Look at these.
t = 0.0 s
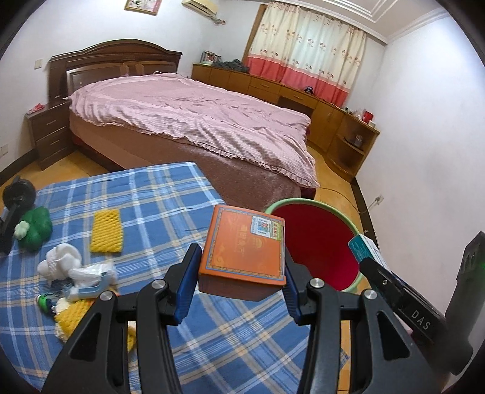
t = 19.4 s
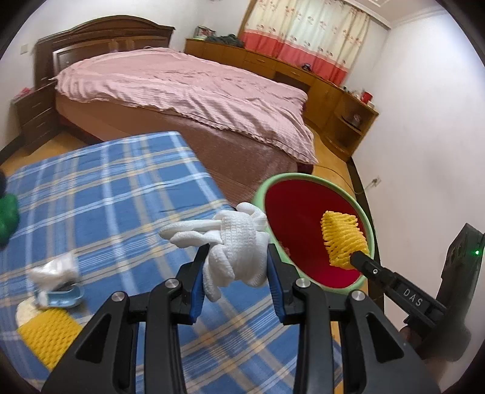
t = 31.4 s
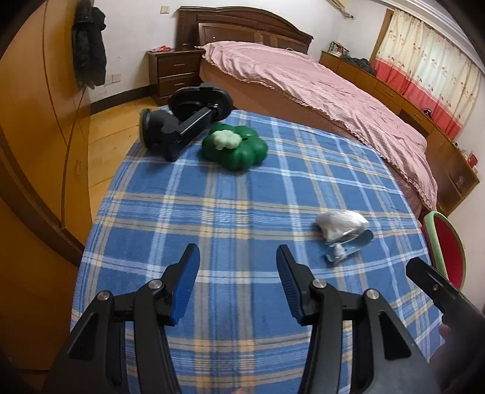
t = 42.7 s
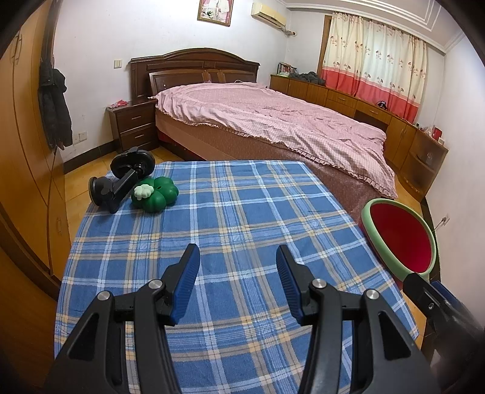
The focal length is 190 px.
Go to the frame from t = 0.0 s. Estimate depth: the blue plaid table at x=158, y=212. 319 millimetres
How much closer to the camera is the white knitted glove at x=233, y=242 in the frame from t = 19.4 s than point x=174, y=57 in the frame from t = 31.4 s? 1039 millimetres
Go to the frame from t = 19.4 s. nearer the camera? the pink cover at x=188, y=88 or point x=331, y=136 The pink cover at x=188, y=88
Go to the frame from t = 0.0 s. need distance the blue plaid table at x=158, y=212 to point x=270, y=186 536 millimetres
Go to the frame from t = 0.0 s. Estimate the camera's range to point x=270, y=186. 769 millimetres
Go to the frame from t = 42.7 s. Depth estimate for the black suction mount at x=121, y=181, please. 314 millimetres
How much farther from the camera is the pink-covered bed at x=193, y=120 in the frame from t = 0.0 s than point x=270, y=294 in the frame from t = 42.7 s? 635 millimetres
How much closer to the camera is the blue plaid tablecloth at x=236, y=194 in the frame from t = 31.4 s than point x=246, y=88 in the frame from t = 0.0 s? 2483 millimetres
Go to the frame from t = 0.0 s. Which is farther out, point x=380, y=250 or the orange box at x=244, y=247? Point x=380, y=250
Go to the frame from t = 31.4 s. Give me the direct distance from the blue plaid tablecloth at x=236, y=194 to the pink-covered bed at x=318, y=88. 1092 millimetres
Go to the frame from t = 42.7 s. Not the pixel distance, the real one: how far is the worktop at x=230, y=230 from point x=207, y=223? 43 millimetres
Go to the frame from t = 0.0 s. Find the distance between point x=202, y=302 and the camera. 220 millimetres
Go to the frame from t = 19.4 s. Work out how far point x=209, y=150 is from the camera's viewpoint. 723 millimetres
